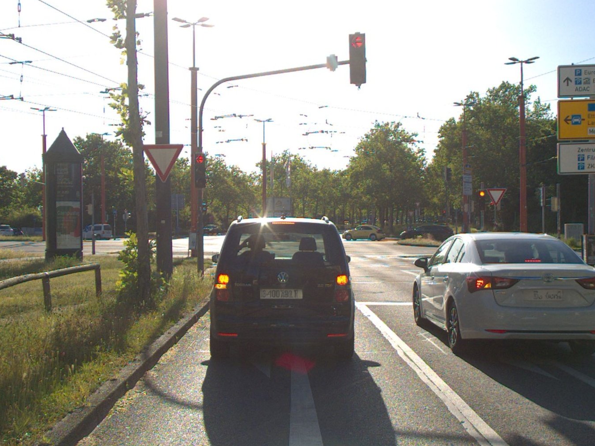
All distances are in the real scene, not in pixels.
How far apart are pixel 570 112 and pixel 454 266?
49.7 feet

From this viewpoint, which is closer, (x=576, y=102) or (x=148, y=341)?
(x=148, y=341)

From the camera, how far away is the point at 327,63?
1719cm

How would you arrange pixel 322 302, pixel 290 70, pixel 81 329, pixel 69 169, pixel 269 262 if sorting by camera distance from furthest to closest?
pixel 69 169, pixel 290 70, pixel 269 262, pixel 81 329, pixel 322 302

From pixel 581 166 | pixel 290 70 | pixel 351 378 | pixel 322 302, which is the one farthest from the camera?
pixel 581 166

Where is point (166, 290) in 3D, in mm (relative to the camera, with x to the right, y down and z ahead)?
(-2263, 1109, 12371)

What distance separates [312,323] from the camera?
7872mm

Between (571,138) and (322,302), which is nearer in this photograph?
(322,302)

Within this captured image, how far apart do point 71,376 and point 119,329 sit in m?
3.01

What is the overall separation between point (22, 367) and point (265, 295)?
8.52ft

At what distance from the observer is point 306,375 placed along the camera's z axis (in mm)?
7562

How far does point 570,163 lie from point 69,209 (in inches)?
767

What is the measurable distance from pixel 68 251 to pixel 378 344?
22.8 m

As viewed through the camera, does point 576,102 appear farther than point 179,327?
Yes

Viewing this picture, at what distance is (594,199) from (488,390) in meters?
72.0

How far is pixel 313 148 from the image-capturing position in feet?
121

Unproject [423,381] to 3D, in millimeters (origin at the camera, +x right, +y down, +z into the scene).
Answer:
(1256, 1509, 7166)

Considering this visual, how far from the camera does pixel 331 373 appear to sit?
7633 mm

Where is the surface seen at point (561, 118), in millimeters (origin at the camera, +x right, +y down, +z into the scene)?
(8255, -3119, 22570)

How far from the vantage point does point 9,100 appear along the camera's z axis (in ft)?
72.2

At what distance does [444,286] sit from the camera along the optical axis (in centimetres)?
984

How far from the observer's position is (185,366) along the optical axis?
787cm

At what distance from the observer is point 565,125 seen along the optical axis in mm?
22549
